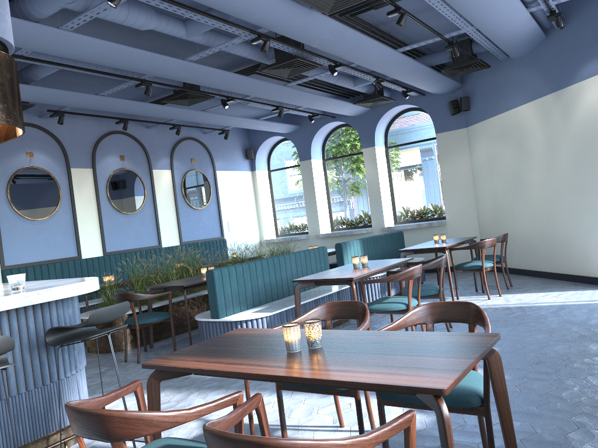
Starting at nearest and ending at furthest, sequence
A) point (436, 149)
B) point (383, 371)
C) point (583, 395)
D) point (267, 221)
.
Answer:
1. point (383, 371)
2. point (583, 395)
3. point (436, 149)
4. point (267, 221)

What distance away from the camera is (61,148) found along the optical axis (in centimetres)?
855

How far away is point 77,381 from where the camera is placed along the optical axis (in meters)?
3.62

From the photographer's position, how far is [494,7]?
5673 millimetres

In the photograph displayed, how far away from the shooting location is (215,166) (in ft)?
37.9

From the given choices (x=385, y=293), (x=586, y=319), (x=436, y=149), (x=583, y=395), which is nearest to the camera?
(x=583, y=395)

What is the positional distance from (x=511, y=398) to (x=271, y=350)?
193cm

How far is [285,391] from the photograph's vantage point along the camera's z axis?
4099mm

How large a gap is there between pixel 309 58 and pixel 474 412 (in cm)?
560

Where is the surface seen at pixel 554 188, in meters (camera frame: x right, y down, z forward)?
(3.69, -0.51, 7.48)

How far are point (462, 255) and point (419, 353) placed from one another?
8.31m

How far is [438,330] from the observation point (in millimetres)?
5464

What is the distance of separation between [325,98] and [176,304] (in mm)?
4530

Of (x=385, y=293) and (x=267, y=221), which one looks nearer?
(x=385, y=293)

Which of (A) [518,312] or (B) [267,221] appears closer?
(A) [518,312]

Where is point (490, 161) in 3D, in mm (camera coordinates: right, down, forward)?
(3332, -1094, 9022)

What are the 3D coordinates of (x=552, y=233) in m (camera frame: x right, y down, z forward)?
(3.74, 0.13, 7.64)

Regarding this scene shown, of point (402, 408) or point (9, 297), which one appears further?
point (402, 408)

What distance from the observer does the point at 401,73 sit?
7892mm

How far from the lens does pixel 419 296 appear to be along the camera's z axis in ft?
16.0

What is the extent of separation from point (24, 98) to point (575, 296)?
7.46 metres

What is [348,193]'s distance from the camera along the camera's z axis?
11.7 meters

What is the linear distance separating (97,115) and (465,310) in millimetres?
7531
